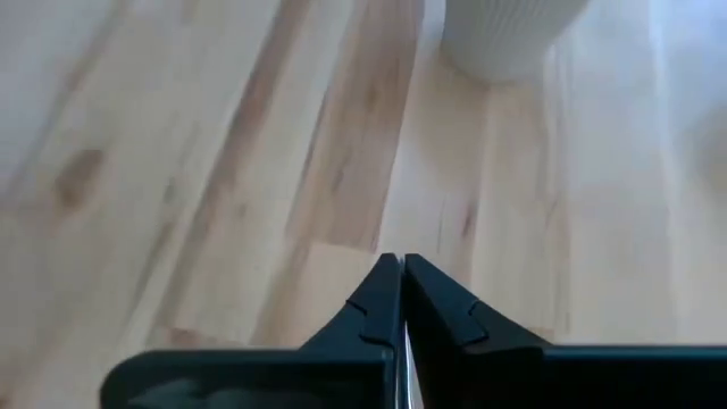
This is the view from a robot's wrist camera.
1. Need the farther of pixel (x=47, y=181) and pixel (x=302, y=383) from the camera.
pixel (x=47, y=181)
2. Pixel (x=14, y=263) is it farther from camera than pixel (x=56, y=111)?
no
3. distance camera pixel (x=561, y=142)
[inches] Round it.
approx. 8 inches
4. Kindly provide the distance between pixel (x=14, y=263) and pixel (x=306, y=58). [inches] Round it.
approx. 7 inches
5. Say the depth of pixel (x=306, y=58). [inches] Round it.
approx. 8 inches
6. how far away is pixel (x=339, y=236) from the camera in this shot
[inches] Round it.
approx. 7 inches
